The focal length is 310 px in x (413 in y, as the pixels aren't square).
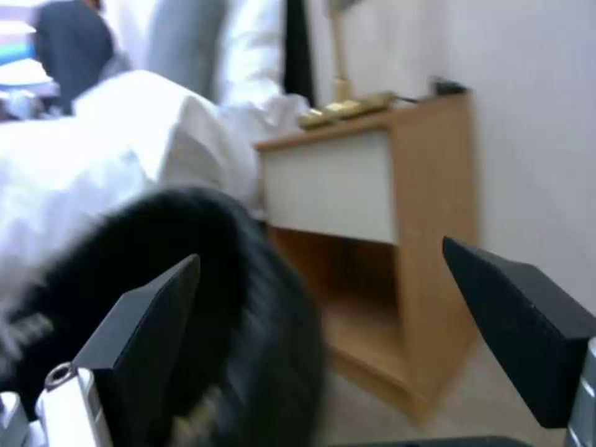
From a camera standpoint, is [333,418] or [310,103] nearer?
[333,418]

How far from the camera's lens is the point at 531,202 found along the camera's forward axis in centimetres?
63.4

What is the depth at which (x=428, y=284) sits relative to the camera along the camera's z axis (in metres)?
0.577

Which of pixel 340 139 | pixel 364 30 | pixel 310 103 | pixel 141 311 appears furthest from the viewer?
pixel 310 103

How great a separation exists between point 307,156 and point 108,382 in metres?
0.578

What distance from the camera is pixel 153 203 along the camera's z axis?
14.18 inches

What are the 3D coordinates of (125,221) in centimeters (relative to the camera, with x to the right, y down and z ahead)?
(-20.6, 0.0, 36.5)

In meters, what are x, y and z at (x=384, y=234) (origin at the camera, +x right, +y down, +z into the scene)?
(0.150, 0.018, 0.531)

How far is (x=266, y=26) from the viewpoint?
0.935 metres

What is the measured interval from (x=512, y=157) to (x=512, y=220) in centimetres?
10.4

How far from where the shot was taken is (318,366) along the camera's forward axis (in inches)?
10.93

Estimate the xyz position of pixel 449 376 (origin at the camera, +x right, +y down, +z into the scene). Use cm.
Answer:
(31.7, 24.4, 63.9)

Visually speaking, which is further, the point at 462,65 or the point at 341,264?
the point at 341,264

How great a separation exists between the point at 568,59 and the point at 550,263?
29.8 centimetres

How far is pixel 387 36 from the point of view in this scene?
802mm

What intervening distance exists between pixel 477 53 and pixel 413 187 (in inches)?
12.42

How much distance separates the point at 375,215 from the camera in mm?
535

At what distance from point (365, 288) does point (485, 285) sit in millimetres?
830

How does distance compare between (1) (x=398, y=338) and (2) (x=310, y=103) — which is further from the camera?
(2) (x=310, y=103)

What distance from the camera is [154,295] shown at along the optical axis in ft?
0.307

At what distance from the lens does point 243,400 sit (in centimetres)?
20.4

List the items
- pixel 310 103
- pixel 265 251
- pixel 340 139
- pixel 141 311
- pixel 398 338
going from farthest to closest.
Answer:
1. pixel 310 103
2. pixel 398 338
3. pixel 340 139
4. pixel 265 251
5. pixel 141 311

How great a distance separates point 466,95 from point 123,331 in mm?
731
